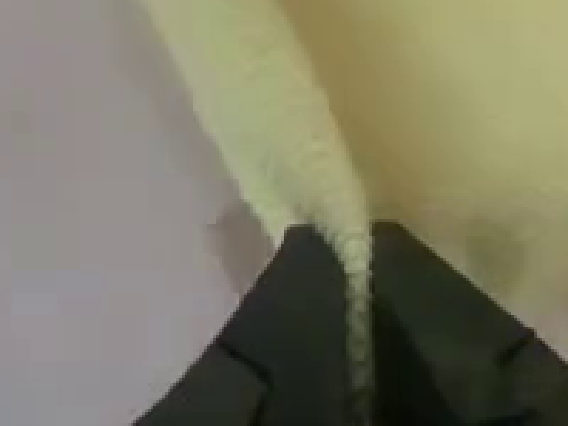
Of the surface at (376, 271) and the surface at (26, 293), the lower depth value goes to the surface at (376, 271).
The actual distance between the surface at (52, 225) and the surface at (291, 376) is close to 4.4 in.
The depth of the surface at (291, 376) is 2.8 in.
